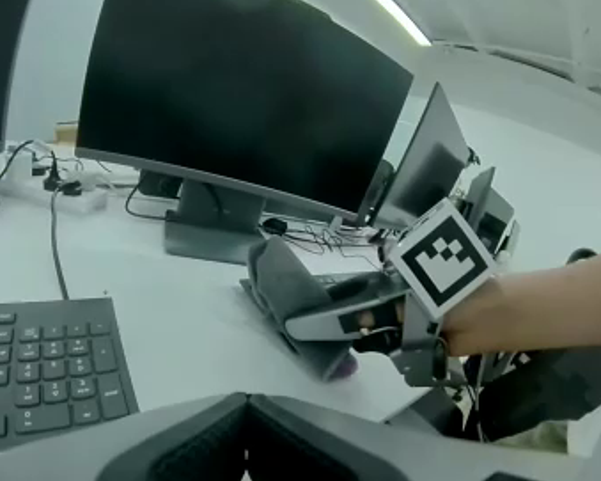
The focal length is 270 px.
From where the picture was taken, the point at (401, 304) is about 0.225 metres away.
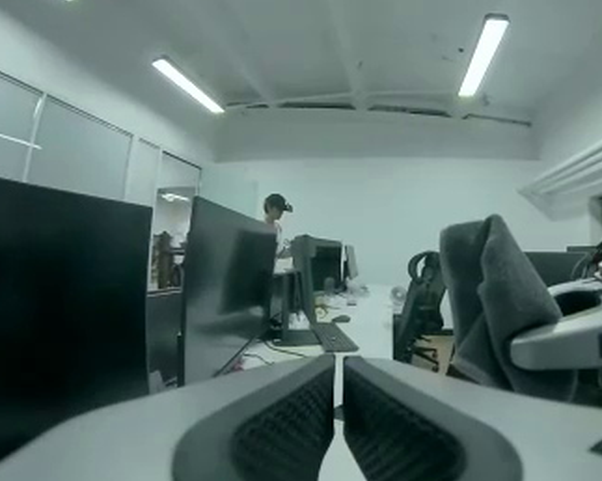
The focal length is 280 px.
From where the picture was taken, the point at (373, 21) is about 2.343 metres away.
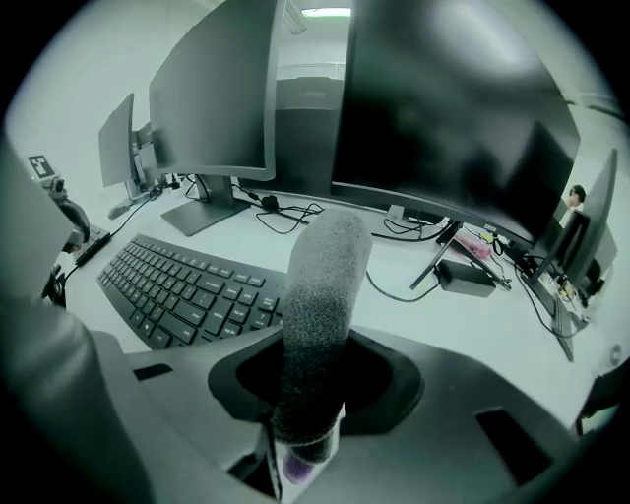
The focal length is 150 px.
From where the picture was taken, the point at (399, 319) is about 0.158 metres away.
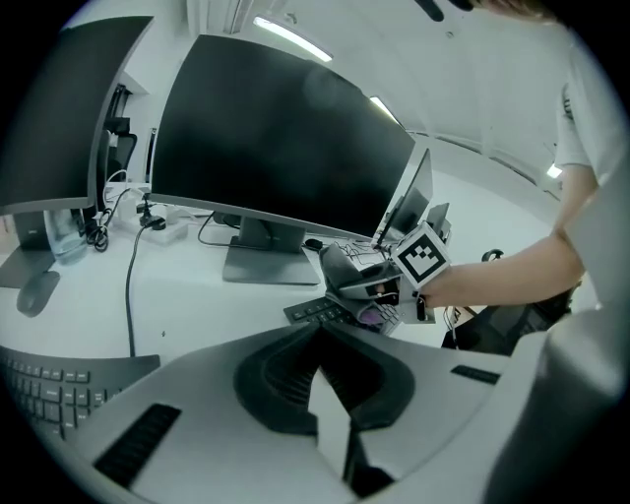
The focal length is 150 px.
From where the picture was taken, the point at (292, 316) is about 0.214 metres away.
